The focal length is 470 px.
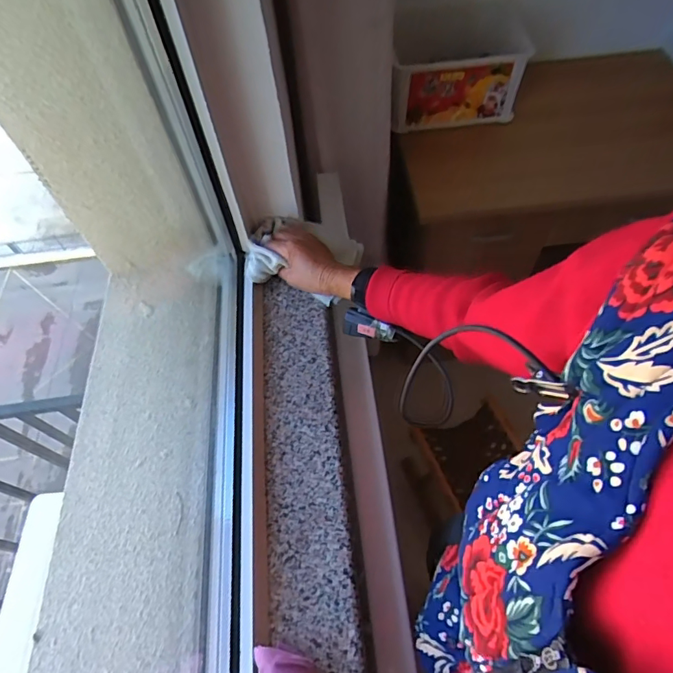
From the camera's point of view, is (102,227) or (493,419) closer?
(102,227)

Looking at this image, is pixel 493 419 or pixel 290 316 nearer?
pixel 290 316

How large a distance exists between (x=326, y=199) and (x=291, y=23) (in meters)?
0.332

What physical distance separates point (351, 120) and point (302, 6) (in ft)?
0.699

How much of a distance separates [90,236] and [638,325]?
0.710m

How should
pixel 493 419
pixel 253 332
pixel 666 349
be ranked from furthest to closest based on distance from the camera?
pixel 493 419 → pixel 253 332 → pixel 666 349

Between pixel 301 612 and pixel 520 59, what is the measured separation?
1.119m

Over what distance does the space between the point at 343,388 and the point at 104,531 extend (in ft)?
1.297

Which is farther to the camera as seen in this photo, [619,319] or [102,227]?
[102,227]

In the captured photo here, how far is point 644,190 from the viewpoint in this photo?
1014 millimetres

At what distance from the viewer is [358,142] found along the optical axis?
0.909m

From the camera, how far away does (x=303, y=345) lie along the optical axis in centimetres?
63.3

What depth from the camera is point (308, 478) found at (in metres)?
0.538

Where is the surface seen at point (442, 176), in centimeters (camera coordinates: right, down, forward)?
(23.8, -36.1, 105.8)

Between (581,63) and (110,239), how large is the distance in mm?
1266

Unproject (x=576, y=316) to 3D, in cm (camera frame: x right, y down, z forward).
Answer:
(14.4, -1.2, 28.2)

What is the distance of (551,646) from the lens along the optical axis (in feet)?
0.714

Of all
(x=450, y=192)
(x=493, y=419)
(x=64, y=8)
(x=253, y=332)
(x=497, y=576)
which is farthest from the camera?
(x=493, y=419)

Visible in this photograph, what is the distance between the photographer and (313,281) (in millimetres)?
629

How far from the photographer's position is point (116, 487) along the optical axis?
0.582 m

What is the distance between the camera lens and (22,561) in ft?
3.304

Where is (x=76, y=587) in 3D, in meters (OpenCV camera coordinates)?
(-0.291, 0.281, 0.527)

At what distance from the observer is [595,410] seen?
0.249 metres
